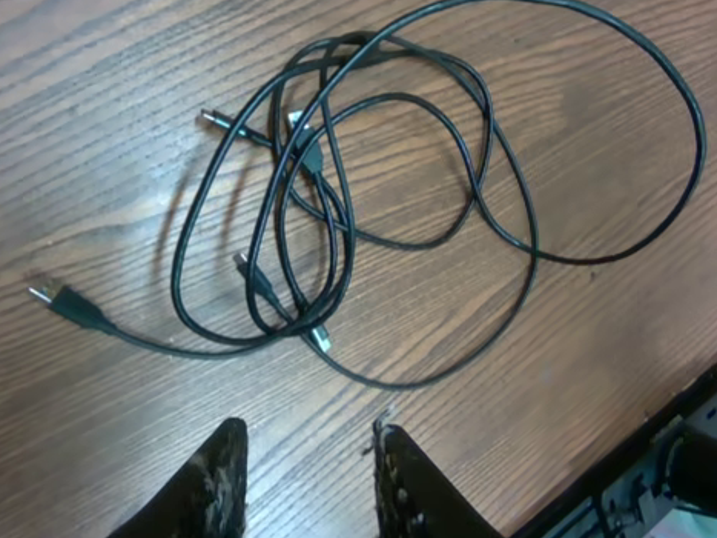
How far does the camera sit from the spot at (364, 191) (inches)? ~13.8 inches
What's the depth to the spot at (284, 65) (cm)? ~32.0 centimeters
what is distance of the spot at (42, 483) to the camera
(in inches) ~10.5 inches
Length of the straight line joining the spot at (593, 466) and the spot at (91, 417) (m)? ~0.428 meters
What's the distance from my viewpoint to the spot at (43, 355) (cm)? ~26.4 centimeters
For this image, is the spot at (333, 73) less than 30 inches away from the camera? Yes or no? yes
